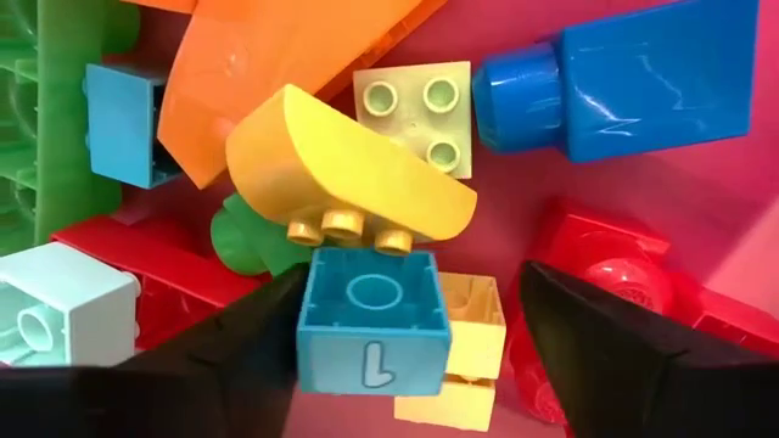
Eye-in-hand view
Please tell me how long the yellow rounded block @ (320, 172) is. 5.3 centimeters
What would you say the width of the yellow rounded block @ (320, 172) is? 3.2 centimeters
